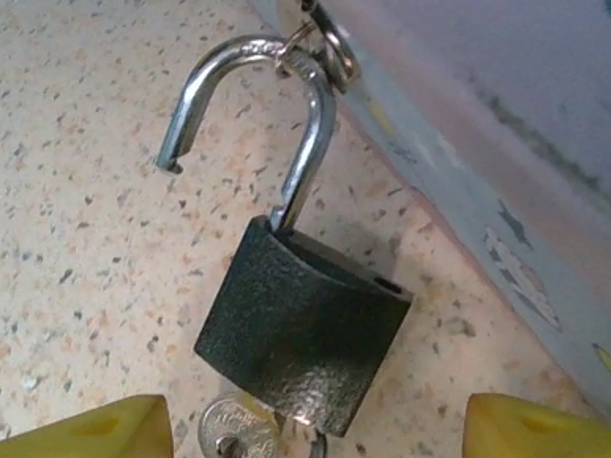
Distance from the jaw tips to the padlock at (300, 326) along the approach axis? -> 0.015 meters or so.
